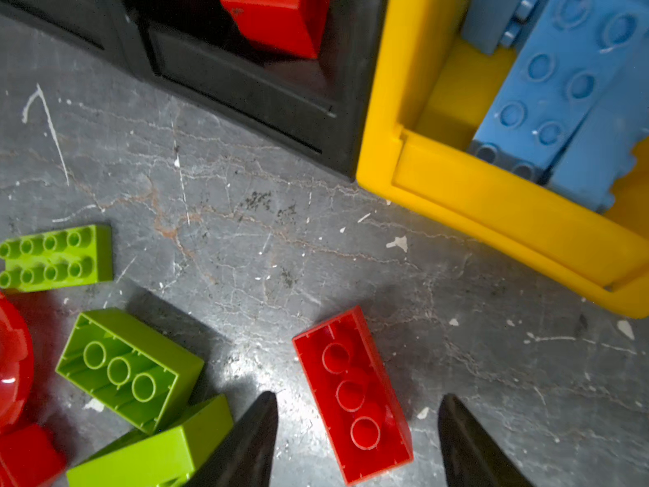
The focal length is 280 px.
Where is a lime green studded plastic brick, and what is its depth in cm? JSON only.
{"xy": [122, 362], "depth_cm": 14.3}
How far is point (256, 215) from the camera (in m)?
0.157
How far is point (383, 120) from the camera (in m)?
0.096
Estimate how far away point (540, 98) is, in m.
0.103
